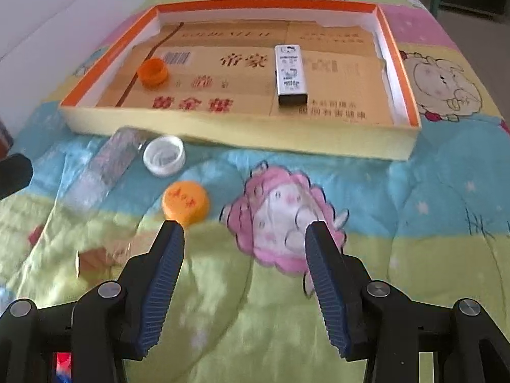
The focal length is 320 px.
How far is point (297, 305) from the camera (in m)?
0.153
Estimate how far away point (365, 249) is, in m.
0.170
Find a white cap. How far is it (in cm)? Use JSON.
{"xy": [163, 157], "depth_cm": 22.9}
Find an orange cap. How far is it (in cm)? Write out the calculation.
Position in the image: (186, 203)
Edge pixels: (164, 213), (206, 192)
Span in the image = √((206 - 164)² + (213 - 192)²) = 47 px
Actual span ≈ 3.0 cm
Distance from the camera = focal length × actual span / span in the image = 320 × 3.0 / 47 = 20.4 cm
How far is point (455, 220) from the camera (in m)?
0.173
